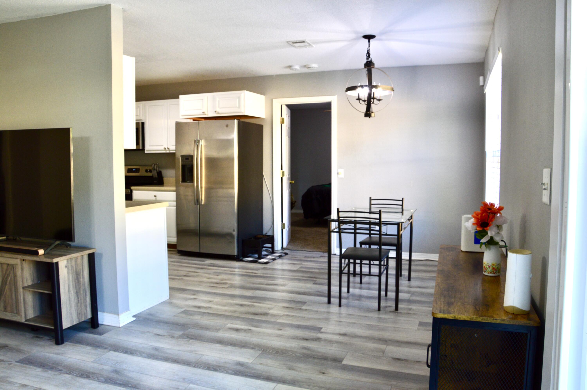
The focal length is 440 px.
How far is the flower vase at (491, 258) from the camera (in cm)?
195.6
